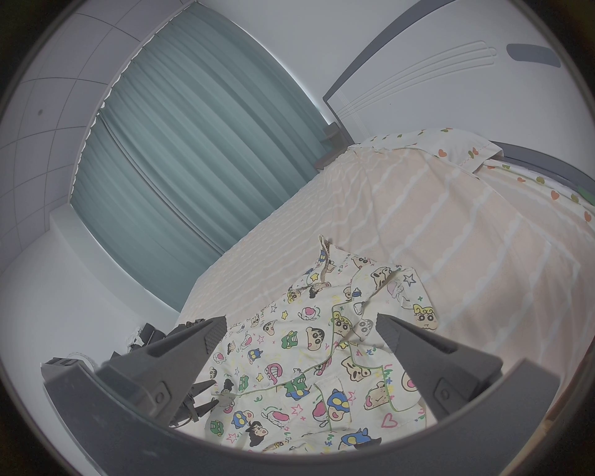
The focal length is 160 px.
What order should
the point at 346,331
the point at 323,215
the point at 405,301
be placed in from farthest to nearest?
the point at 323,215 > the point at 346,331 > the point at 405,301

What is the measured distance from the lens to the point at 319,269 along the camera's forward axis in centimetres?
40.2

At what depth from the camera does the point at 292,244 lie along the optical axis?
66.3 cm

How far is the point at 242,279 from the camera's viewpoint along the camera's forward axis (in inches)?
29.66

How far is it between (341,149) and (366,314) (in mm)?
1316

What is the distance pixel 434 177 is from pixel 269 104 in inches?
59.53

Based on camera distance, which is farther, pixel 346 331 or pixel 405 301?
pixel 346 331

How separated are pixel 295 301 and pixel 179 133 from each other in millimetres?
1785

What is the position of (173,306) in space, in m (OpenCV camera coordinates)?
(-2.032, 1.122, 2.110)

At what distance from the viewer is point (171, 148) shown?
119.8 centimetres

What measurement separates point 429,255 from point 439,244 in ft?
0.09

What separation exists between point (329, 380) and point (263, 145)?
1.61 m

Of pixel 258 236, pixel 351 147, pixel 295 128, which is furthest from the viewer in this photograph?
pixel 295 128

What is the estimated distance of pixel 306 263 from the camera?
50.0 centimetres

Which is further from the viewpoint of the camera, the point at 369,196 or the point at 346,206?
the point at 346,206

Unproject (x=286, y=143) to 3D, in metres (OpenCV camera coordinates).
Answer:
(-0.104, -0.883, 1.372)

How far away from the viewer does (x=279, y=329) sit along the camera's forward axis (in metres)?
0.36

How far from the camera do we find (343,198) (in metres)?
0.56

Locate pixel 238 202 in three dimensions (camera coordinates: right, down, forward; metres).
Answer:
(-0.601, -0.361, 1.559)

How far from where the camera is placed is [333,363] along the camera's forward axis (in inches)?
8.63

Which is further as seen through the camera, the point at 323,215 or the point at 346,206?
the point at 323,215

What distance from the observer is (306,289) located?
0.40 metres

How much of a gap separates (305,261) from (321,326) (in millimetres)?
243
